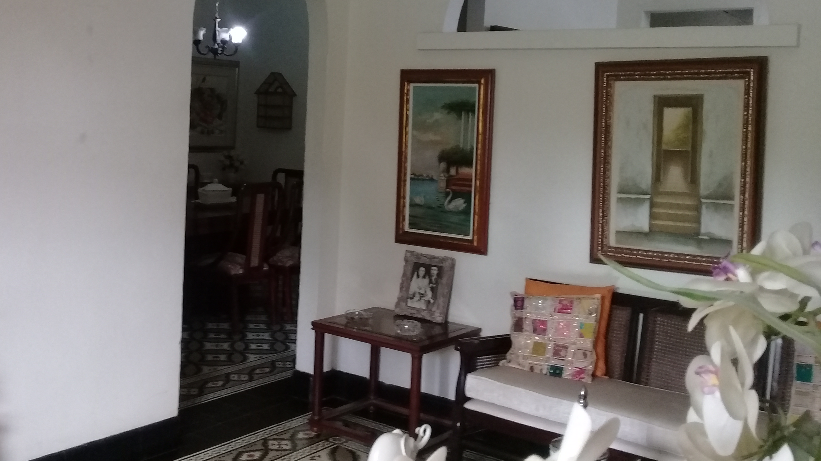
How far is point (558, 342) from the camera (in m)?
3.94
